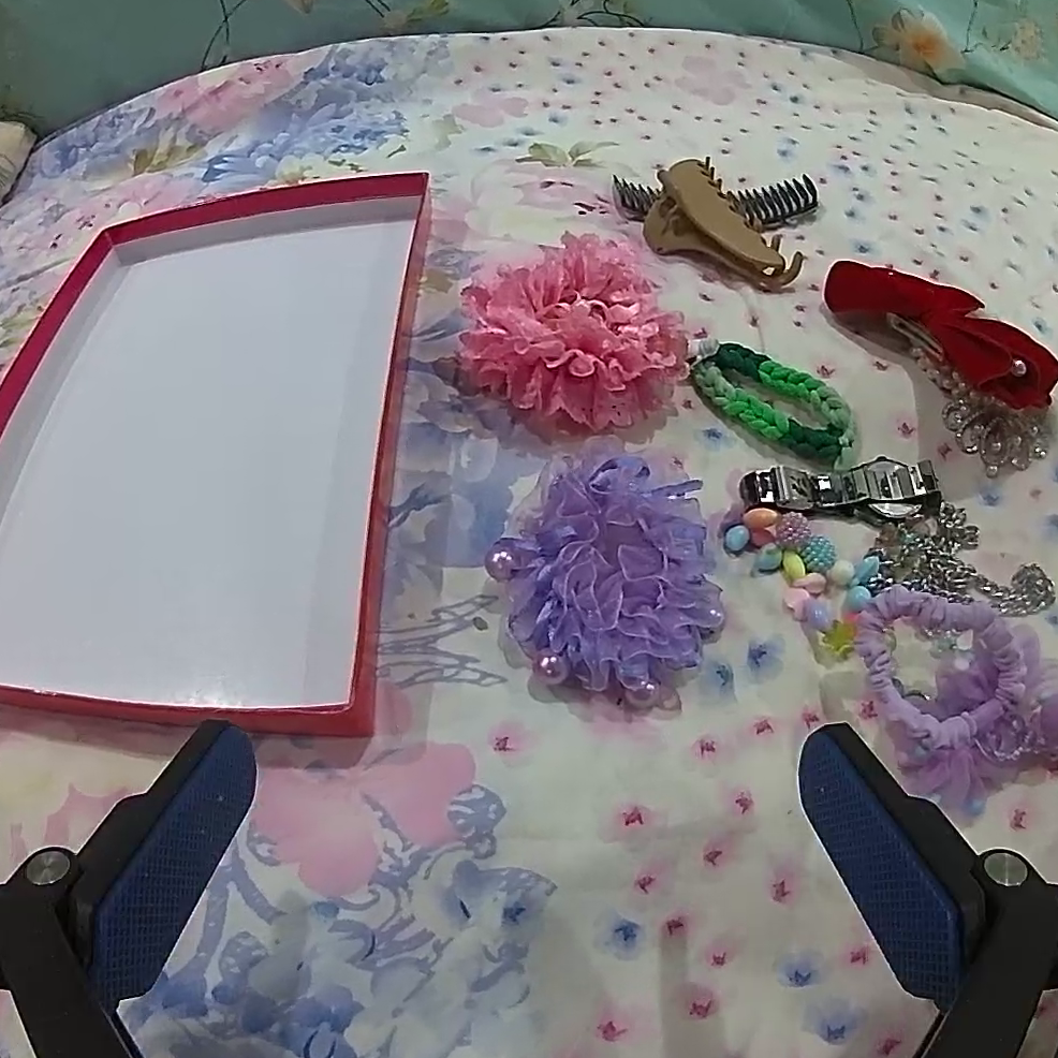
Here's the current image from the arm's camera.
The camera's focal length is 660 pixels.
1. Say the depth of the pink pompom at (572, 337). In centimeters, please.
24.1 centimeters.
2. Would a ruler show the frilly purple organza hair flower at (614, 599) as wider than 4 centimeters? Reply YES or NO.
YES.
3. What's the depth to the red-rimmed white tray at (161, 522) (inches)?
9.3 inches.
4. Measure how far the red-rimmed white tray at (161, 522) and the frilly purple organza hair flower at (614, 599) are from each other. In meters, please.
0.179 meters.
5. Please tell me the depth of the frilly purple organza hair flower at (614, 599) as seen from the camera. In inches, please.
7.6 inches.
